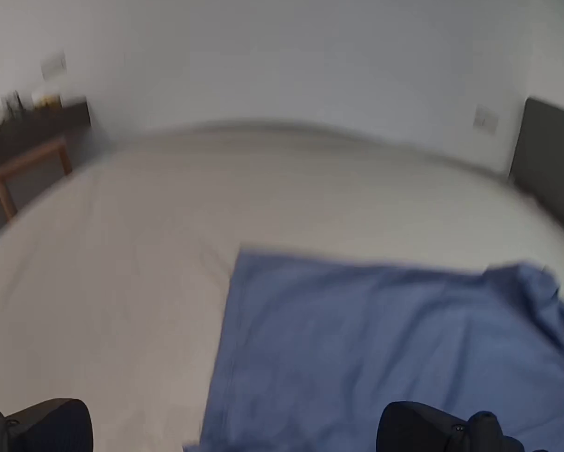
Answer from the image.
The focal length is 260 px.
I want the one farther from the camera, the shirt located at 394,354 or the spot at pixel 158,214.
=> spot at pixel 158,214
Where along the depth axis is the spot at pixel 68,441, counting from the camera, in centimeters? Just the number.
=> 4.0
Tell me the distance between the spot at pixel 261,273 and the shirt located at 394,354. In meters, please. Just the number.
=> 0.190
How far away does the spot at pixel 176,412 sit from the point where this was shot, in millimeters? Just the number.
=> 174
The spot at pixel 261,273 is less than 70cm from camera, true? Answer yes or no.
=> Yes.
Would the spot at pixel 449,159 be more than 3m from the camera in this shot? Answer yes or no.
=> No.
